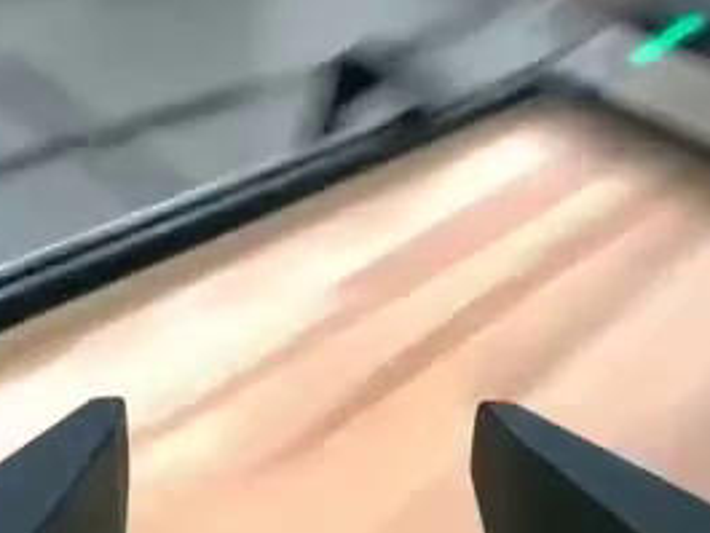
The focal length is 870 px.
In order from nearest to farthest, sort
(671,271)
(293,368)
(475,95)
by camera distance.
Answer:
(293,368)
(671,271)
(475,95)

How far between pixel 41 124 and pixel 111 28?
70.9 centimetres

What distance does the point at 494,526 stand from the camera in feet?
0.331

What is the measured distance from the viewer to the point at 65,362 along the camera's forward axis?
0.390 metres

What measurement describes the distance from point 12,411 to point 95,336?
0.207 feet

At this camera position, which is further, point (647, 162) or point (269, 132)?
point (269, 132)

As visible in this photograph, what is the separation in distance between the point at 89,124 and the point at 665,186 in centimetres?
186.3

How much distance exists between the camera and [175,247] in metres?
0.477

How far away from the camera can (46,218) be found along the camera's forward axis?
1.898 metres

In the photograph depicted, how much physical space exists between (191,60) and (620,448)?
8.098ft

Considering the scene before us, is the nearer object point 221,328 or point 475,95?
point 221,328

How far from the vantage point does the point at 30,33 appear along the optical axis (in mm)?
2652

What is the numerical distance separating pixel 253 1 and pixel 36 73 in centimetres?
102.0

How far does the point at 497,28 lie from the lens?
3.379 metres

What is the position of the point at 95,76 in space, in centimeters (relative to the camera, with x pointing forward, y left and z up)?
(249.6, 76.8, 56.1)

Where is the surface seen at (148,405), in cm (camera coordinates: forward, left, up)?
(38.1, 9.3, -6.3)

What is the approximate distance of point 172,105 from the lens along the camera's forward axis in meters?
2.442

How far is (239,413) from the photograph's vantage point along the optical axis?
15.39 inches

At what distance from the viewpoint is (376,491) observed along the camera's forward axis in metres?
0.373

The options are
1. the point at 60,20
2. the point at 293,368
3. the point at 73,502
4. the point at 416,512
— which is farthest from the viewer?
the point at 60,20

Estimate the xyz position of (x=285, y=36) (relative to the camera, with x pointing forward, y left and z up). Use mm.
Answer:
(2990, 248, 788)

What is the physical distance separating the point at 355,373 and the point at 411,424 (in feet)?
0.131

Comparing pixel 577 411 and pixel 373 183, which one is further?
pixel 373 183
